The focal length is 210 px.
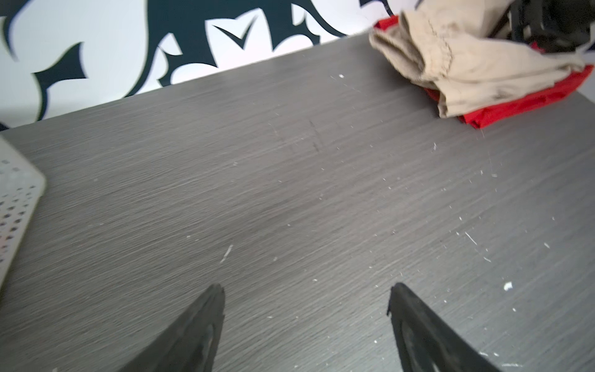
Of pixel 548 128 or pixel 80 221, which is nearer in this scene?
pixel 80 221

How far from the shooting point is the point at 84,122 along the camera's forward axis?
369 mm

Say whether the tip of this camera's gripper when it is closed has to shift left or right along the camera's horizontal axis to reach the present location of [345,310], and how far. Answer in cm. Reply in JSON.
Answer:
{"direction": "right", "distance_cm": 4.7}

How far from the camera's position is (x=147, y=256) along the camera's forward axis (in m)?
0.263

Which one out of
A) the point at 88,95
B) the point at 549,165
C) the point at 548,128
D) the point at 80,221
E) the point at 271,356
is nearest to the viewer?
the point at 271,356

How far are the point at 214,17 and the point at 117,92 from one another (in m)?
0.238

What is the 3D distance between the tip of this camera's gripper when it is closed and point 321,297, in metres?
0.168

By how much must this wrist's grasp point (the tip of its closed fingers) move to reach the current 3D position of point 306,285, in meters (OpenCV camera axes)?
(0.004, 0.068, 0.153)

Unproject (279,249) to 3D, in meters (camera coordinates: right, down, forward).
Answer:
(-0.030, 0.084, 0.267)

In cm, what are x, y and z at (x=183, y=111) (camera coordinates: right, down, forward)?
(-22.0, -11.5, 38.1)

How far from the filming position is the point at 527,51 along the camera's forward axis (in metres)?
0.308

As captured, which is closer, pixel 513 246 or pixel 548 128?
pixel 513 246

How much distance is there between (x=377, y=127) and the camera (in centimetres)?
36.0

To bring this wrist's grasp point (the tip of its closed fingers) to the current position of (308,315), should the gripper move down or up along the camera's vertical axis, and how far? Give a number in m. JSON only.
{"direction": "down", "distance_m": 0.093}

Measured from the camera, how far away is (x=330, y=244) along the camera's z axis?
0.270m

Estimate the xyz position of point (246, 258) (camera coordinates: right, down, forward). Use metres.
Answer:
(-0.073, 0.094, 0.262)

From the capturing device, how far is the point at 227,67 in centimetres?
46.4

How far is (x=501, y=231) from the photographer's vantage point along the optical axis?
27.6 centimetres

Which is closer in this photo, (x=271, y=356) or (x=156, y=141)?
(x=271, y=356)

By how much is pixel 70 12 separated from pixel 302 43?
398 millimetres

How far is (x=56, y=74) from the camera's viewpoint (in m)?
0.356

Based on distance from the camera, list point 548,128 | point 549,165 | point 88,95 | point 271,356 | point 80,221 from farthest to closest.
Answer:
point 88,95 > point 548,128 > point 549,165 > point 80,221 > point 271,356

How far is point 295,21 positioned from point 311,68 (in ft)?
0.365

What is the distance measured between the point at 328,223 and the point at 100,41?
1.535 feet

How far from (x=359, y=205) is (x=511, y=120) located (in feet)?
1.063

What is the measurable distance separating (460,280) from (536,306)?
0.082 metres

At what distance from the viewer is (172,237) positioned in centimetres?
27.4
